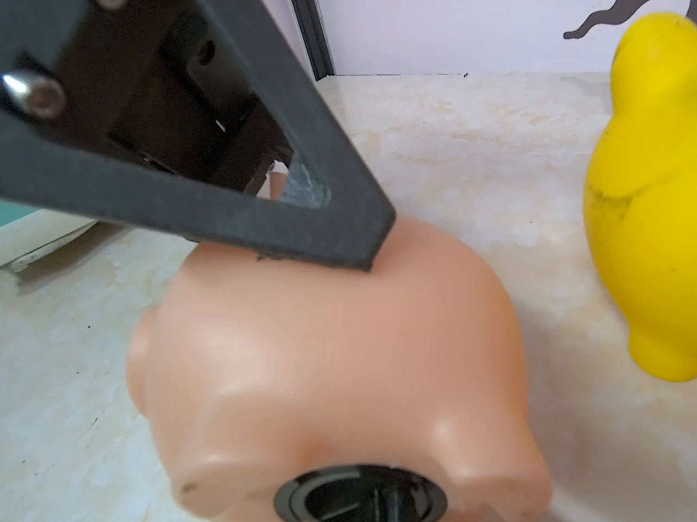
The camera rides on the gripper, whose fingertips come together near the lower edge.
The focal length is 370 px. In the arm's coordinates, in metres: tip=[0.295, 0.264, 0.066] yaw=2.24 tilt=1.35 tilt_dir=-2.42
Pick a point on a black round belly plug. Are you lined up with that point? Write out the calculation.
Black round belly plug: pixel (299, 502)
Spot straight below the gripper: (389, 516)
Error right in the picture ≈ -0.020 m
Error up in the picture ≈ -0.001 m
Picture right, in the arm's axes = (cos(yaw), sin(yaw)) = (cos(2.24), sin(2.24)) = (-0.620, 0.784)
Picture up, in the arm's axes = (-sin(yaw), cos(yaw)) = (-0.784, -0.620)
Move = error right * picture right + error up * picture up = -0.020 * (-0.620, 0.784) + (-0.001) * (-0.784, -0.620) = (0.013, -0.015) m
Target = tip + move = (0.295, 0.264) + (0.013, -0.015) = (0.308, 0.249) m
Length of the move = sqrt(0.013^2 + (-0.015)^2) = 0.01985 m
Lined up (within 0.02 m)? 0.01985 < 0.02, so yes
